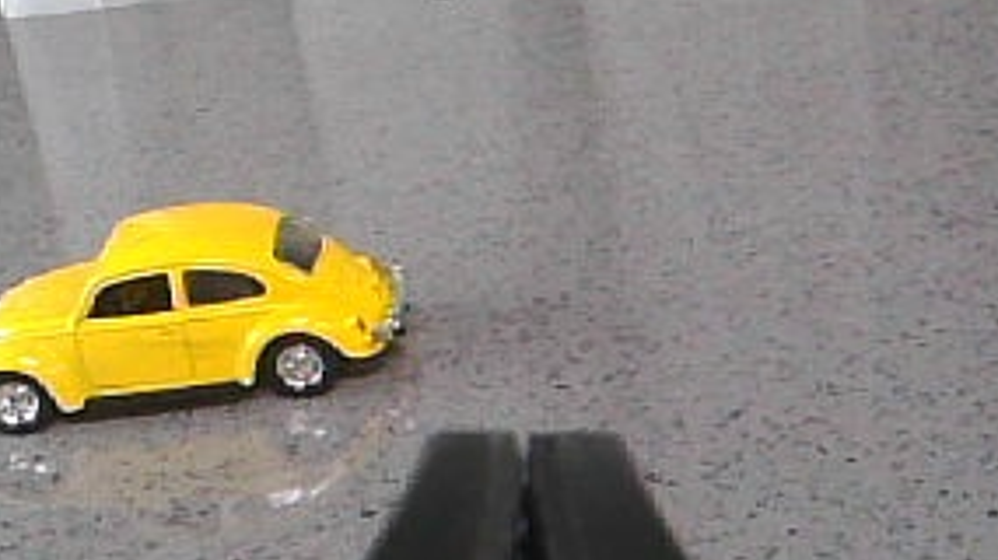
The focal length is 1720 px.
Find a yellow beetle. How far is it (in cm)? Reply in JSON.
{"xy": [201, 295], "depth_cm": 40.7}
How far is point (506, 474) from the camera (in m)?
0.10
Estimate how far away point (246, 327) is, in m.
0.41
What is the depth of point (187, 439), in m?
0.40
